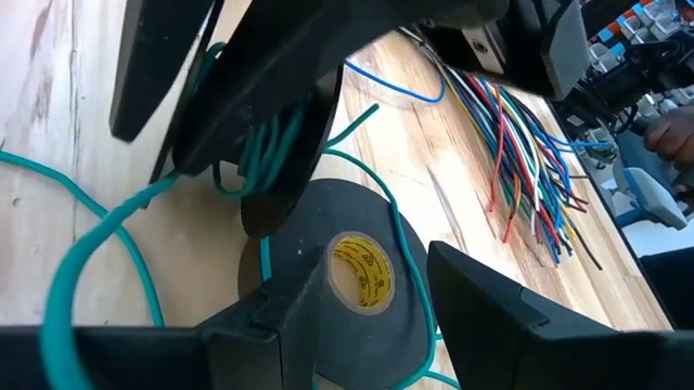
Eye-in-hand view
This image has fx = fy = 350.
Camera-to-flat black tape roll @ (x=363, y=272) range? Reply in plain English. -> In this image, the depth of the flat black tape roll @ (x=363, y=272) is roughly 13.4 centimetres.
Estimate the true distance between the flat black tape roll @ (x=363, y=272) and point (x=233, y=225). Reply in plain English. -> The estimated distance from point (x=233, y=225) to the flat black tape roll @ (x=363, y=272) is 5.1 centimetres.
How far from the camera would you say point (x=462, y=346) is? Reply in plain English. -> Along the camera's viewing axis, point (x=462, y=346) is 8.2 centimetres out.
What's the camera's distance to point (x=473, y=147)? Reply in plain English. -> Point (x=473, y=147) sits 27.3 centimetres from the camera.
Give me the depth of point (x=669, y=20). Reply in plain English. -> From the viewpoint of this photo, point (x=669, y=20) is 275.7 centimetres away.
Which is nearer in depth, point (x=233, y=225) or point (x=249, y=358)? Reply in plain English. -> Comparing how far point (x=233, y=225) and point (x=249, y=358) are from the camera, the nearer is point (x=249, y=358).
